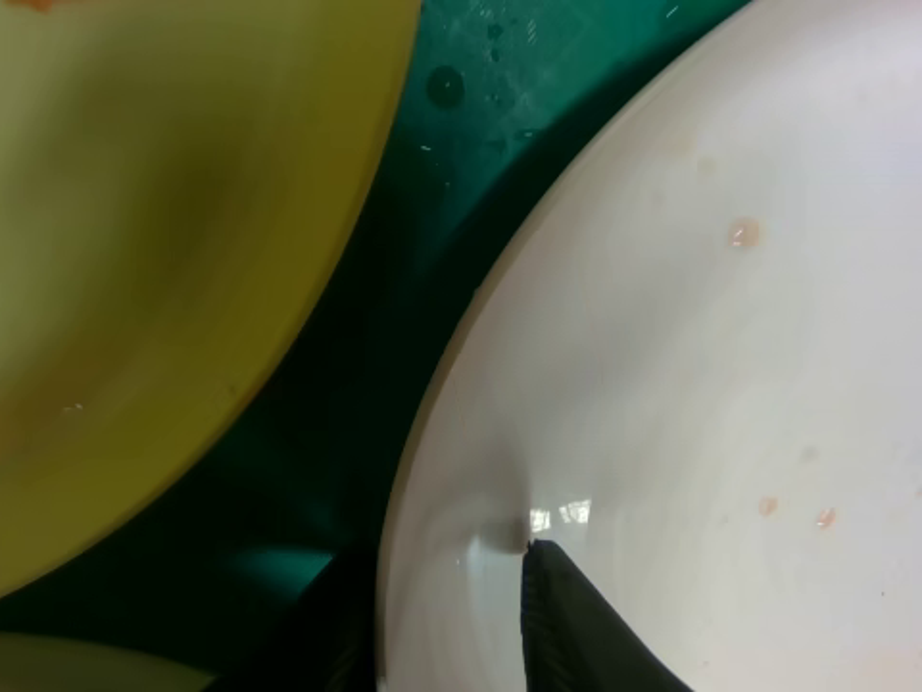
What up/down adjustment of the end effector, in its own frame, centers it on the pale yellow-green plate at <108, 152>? up: 6.0 cm
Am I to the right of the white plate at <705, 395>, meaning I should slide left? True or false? false
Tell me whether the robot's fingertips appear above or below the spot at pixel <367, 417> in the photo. below
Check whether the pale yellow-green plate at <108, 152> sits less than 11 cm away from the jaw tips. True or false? true
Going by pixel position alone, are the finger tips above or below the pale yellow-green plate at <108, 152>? below
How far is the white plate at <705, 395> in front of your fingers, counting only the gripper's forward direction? around 1.7 cm
